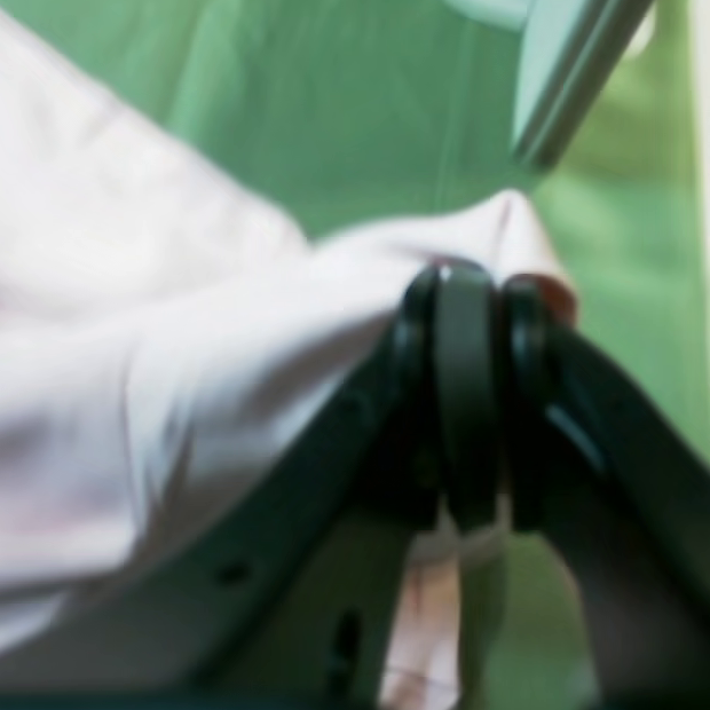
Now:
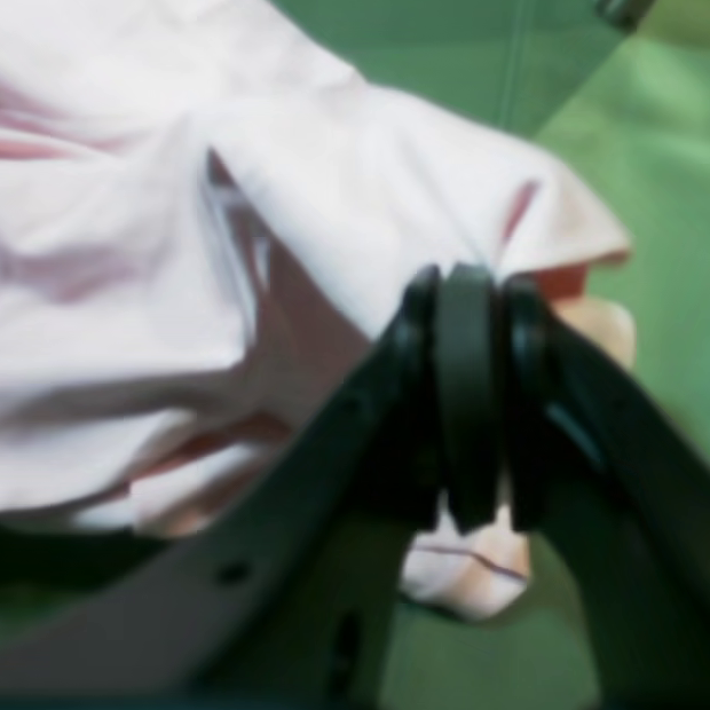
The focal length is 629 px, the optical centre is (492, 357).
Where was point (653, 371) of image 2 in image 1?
hidden
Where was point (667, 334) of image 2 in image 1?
hidden
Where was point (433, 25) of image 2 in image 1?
[363, 180]
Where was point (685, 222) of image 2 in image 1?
hidden
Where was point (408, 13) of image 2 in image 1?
[340, 170]
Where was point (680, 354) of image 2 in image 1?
hidden
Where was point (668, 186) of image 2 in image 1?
[587, 313]
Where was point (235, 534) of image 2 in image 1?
on the gripper
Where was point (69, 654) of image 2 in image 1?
on the gripper
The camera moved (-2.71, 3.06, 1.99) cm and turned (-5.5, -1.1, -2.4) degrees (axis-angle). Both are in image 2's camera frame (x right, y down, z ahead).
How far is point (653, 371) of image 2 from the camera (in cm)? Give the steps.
Match in image 1: hidden, so can't triangulate
Depth ≈ 28.1 cm
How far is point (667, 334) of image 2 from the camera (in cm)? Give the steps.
Match in image 1: hidden, so can't triangulate
Depth ≈ 28.7 cm
